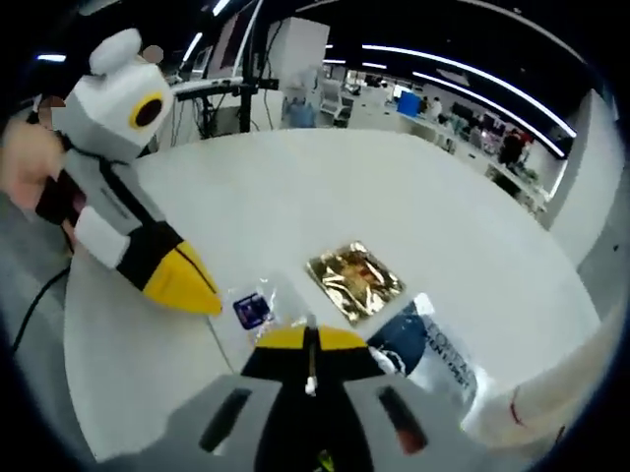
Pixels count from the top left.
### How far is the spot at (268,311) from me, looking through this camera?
~13 centimeters.

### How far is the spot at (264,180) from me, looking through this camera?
~26 centimeters.

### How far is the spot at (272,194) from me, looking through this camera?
~23 centimeters.

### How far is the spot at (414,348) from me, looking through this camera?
~11 centimeters.

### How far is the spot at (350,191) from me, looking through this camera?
~27 centimeters.

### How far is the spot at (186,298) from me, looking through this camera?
~9 centimeters.

